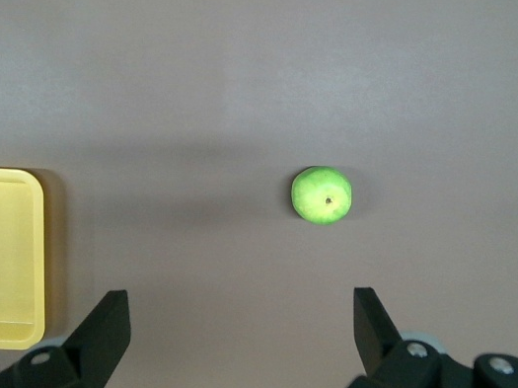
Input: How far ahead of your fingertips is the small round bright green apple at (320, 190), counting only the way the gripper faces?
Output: 31.8 centimeters
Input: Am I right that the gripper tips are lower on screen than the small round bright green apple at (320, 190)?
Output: Yes
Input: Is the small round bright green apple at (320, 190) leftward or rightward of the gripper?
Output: Right
